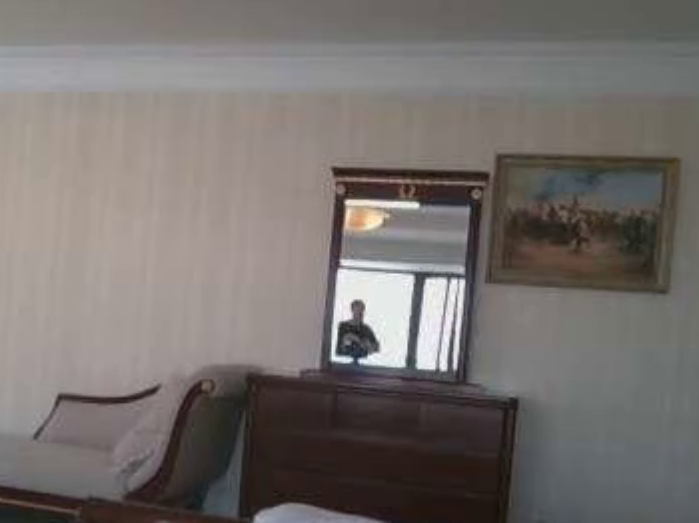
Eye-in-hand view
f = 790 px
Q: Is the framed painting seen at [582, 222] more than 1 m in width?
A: No.
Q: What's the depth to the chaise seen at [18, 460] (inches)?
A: Around 139.3 in.
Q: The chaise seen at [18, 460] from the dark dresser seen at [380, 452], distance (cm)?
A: Looks like 162.2 cm.
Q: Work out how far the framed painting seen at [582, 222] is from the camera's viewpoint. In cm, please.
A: About 355.8 cm.
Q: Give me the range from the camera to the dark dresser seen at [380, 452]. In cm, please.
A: Looks like 330.3 cm.
